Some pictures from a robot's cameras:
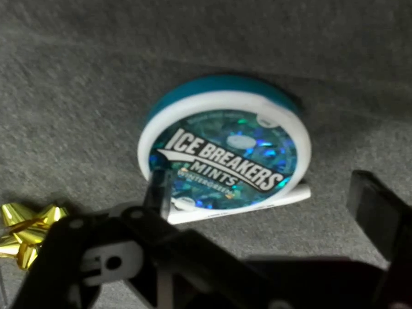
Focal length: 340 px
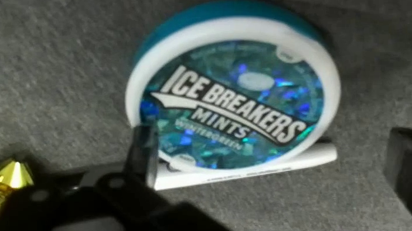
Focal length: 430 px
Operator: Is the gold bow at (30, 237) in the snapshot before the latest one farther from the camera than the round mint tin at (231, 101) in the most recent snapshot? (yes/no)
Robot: yes
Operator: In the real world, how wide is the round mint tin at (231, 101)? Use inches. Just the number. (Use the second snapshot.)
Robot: 3.0
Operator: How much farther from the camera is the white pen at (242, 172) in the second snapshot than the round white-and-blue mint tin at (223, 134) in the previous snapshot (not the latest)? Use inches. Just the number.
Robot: 1.7
